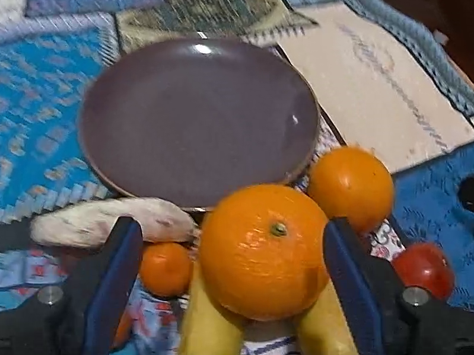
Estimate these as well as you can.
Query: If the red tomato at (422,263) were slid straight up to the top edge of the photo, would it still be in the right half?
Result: Yes.
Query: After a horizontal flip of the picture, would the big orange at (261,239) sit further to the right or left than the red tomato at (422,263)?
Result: Right.
